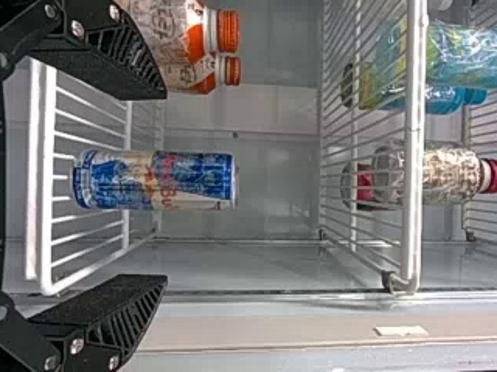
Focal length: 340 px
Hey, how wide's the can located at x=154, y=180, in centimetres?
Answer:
5.2 centimeters.
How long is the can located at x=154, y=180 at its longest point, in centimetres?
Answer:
13.5 centimeters.
